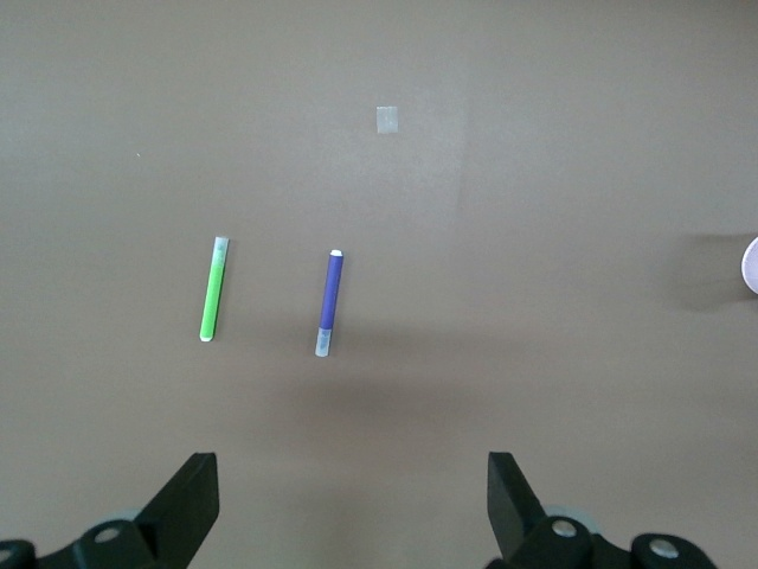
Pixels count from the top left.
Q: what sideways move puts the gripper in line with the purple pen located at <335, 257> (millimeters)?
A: left by 47mm
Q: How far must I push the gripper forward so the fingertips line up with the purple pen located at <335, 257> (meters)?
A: 0.394m
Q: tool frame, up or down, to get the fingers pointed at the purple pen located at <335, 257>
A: up
